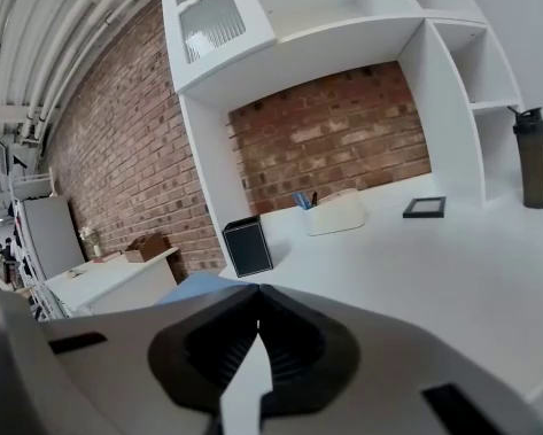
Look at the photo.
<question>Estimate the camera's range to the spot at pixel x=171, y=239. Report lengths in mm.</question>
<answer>906</answer>
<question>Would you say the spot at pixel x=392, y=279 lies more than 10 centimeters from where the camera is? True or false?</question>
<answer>True</answer>
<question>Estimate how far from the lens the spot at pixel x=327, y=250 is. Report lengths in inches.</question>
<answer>16.1</answer>
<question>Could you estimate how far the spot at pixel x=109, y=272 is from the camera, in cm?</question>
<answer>75.4</answer>
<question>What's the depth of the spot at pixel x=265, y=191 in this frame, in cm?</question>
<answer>70.3</answer>
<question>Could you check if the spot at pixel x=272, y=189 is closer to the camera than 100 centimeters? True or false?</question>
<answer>True</answer>
